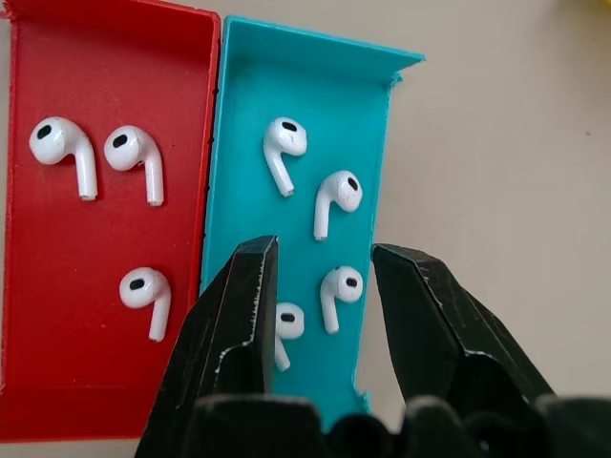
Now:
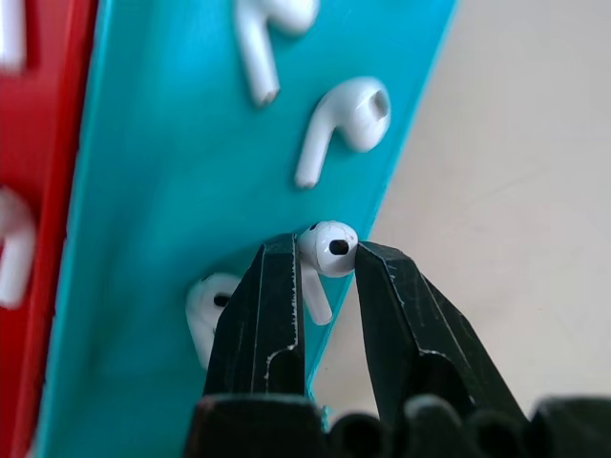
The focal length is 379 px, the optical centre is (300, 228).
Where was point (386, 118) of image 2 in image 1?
[359, 190]
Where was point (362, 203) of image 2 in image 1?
[360, 244]
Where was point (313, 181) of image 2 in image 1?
[325, 235]
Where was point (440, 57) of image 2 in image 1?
[387, 148]
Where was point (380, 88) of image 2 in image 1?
[350, 175]
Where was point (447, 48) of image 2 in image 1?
[389, 141]
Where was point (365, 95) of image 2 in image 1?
[342, 181]
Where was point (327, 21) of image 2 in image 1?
[314, 145]
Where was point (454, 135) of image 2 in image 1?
[410, 190]
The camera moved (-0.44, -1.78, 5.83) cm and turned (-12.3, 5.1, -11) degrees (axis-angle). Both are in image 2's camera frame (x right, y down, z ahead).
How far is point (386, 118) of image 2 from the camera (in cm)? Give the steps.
Same point in image 1: (359, 190)
Lens distortion: small
With the camera's turn undone = (359, 190) rotated by (12.3, -5.1, 11) degrees = (341, 115)
Parallax in x = 341 - 386 = -45 px
Pixels from centre = 341 - 300 = 41 px
Depth = (focal length × move right - pixels from centre × move ahead) / parallax = (379 × (-0.44) - 41 × 5.83) / (-45) = (-166.76 - 239.03) / (-45) = -405.79 / (-45) = 9.0 cm
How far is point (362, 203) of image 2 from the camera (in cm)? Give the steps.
Same point in image 1: (360, 244)
Lens distortion: small
With the camera's turn undone = (360, 244) rotated by (12.3, -5.1, 11) degrees = (330, 171)
Parallax in x = 330 - 362 = -32 px
Pixels from centre = 330 - 300 = 30 px
Depth = (focal length × move right - pixels from centre × move ahead) / parallax = (379 × (-0.44) - 30 × 5.83) / (-32) = (-166.76 - 174.9) / (-32) = -341.66 / (-32) = 10.7 cm
